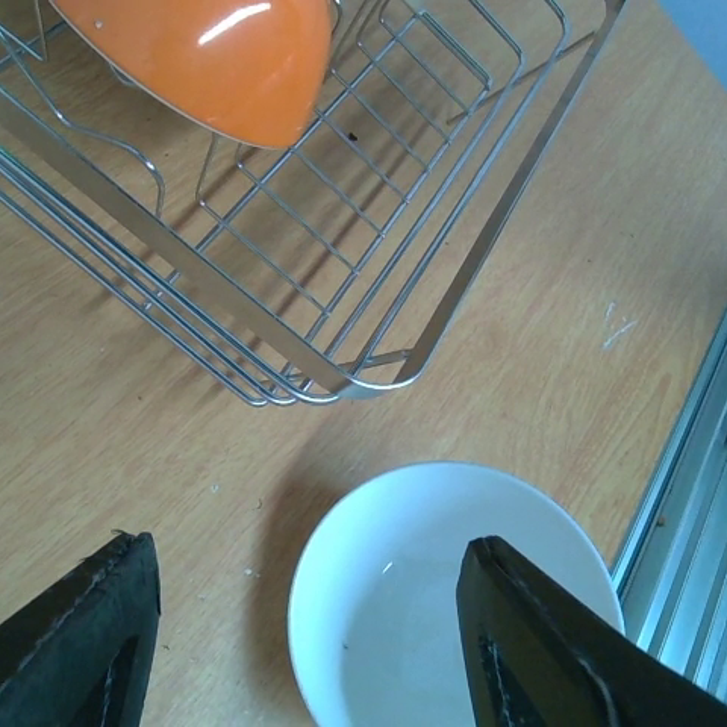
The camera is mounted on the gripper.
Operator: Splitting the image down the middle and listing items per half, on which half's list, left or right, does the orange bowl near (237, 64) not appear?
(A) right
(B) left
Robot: (A) right
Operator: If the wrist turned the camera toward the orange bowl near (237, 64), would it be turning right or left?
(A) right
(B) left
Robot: (B) left
